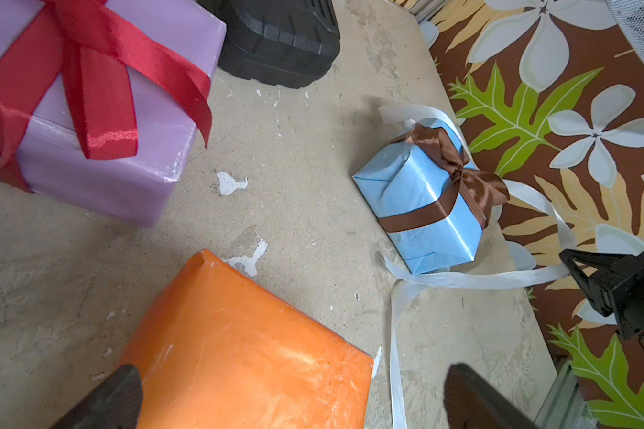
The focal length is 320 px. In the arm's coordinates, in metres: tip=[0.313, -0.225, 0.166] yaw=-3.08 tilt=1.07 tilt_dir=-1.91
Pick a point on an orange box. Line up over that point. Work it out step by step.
Orange box: pixel (257, 385)
Spot straight below the gripper: (204, 381)
Offset right in the picture: about 0.028 m
Offset up in the picture: about -0.002 m
Picture right, in the arm's axes = (cos(yaw), sin(yaw)) = (cos(-3.08), sin(-3.08)) = (-0.998, -0.062)
Picture up, in the arm's axes = (-sin(yaw), cos(yaw)) = (0.062, -0.998)
Move = offset right * picture right + offset up * picture up = 0.028 * (-0.998, -0.062) + (-0.002) * (0.062, -0.998) = (-0.028, 0.000) m
Goal = tip + move = (0.313, -0.225) + (-0.028, 0.000) = (0.285, -0.225) m
Length of the move = sqrt((-0.028)^2 + 0.000^2) = 0.028 m
Lined up to begin with (within 0.02 m)? 0.028 >= 0.02, so no
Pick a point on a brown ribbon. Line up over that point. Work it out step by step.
Brown ribbon: pixel (480, 186)
Spot straight below the gripper: (204, 381)
Offset right in the picture: about 0.296 m
Offset up in the picture: about 0.185 m
Picture right, in the arm's axes = (cos(yaw), sin(yaw)) = (cos(-3.08), sin(-3.08)) = (-0.998, -0.062)
Picture up, in the arm's axes = (-sin(yaw), cos(yaw)) = (0.062, -0.998)
Move = offset right * picture right + offset up * picture up = 0.296 * (-0.998, -0.062) + 0.185 * (0.062, -0.998) = (-0.284, -0.203) m
Goal = tip + move = (0.313, -0.225) + (-0.284, -0.203) = (0.029, -0.428) m
Length of the move = sqrt((-0.284)^2 + (-0.203)^2) = 0.349 m
Lined up to begin with (within 0.02 m)? 0.349 >= 0.02, so no
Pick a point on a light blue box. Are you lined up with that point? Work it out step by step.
Light blue box: pixel (400, 182)
Spot straight below the gripper: (204, 381)
Offset right in the picture: about 0.194 m
Offset up in the picture: about 0.171 m
Picture right, in the arm's axes = (cos(yaw), sin(yaw)) = (cos(-3.08), sin(-3.08)) = (-0.998, -0.062)
Picture up, in the arm's axes = (-sin(yaw), cos(yaw)) = (0.062, -0.998)
Move = offset right * picture right + offset up * picture up = 0.194 * (-0.998, -0.062) + 0.171 * (0.062, -0.998) = (-0.183, -0.183) m
Goal = tip + move = (0.313, -0.225) + (-0.183, -0.183) = (0.130, -0.408) m
Length of the move = sqrt((-0.183)^2 + (-0.183)^2) = 0.259 m
Lined up (within 0.02 m)? 0.259 >= 0.02, so no
